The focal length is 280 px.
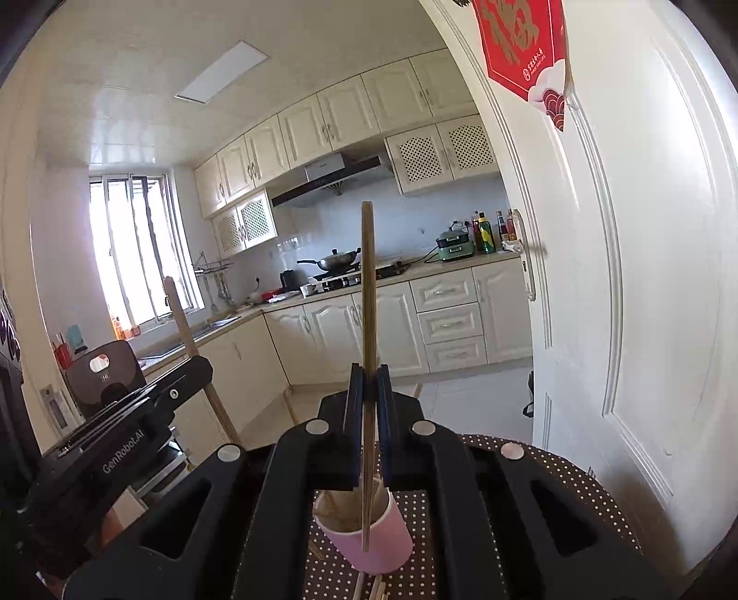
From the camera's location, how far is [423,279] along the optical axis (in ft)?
5.66

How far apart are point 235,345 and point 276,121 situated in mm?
1739

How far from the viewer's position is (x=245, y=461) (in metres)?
0.06

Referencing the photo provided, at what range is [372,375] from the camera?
11.3 cm

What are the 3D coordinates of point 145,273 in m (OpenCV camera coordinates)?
(-1.778, -0.218, 1.760)

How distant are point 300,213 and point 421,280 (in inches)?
51.82

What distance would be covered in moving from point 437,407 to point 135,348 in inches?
82.48

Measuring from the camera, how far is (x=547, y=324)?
631mm

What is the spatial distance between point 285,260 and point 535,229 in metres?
2.31

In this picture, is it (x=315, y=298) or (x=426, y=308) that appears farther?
(x=315, y=298)

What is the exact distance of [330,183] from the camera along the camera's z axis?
1.83 meters

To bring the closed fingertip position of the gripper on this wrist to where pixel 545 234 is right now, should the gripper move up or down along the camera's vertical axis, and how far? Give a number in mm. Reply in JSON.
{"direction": "up", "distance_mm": 183}

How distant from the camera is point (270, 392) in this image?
204.3cm

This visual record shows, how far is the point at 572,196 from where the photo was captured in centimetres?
36.1

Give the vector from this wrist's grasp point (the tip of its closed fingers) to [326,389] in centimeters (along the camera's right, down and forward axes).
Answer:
(-33.0, 66.0, 203.1)

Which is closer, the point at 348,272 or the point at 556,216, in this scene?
the point at 556,216

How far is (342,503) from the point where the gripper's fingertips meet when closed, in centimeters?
20.8

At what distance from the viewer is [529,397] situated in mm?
1344

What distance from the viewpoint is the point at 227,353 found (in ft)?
5.68

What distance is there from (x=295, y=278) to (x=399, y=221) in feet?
3.43

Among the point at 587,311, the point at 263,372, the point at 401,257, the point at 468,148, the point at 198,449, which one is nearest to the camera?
the point at 587,311

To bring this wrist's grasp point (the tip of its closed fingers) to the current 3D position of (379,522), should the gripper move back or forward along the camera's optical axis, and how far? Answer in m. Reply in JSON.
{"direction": "forward", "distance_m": 0.065}

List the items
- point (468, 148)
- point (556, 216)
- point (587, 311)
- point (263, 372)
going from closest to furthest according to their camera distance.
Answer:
point (587, 311) → point (556, 216) → point (468, 148) → point (263, 372)

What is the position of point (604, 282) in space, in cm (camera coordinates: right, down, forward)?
(36.1, -2.8, 32.5)

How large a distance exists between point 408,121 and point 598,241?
1698 millimetres

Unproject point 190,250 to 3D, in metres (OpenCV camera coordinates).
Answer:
(-1.571, -0.446, 2.141)

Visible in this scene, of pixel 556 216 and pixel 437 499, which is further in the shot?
pixel 556 216
